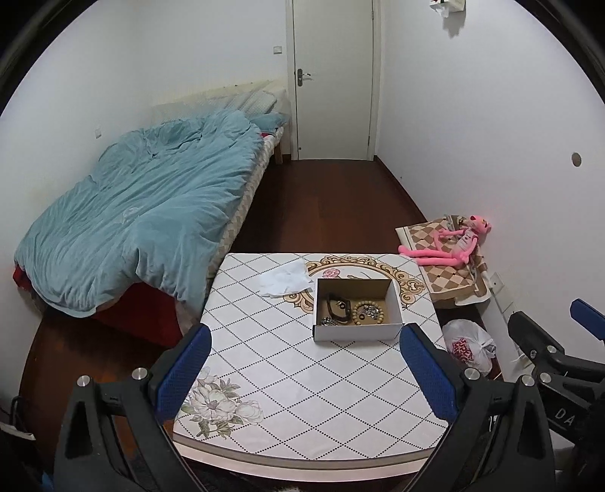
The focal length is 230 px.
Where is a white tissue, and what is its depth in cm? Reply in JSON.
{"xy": [290, 277], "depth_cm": 59.2}
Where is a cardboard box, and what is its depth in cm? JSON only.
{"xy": [381, 291], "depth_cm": 52.4}
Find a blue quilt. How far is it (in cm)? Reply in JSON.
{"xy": [152, 210], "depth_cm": 54.6}
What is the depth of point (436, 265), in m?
0.92
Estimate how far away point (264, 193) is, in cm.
186.3
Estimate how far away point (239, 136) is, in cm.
129.1
